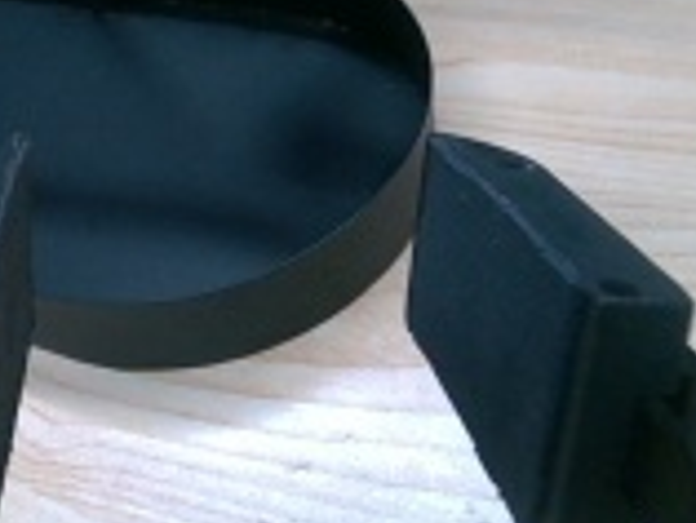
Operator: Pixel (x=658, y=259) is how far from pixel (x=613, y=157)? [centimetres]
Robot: About 3.7 centimetres
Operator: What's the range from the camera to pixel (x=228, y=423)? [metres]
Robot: About 0.241 metres
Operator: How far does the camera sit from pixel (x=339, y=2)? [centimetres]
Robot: About 31.9 centimetres
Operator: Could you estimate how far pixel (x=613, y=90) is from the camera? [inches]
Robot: About 11.9 inches
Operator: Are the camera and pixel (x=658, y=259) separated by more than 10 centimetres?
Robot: Yes
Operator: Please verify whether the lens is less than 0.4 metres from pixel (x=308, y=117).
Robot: Yes
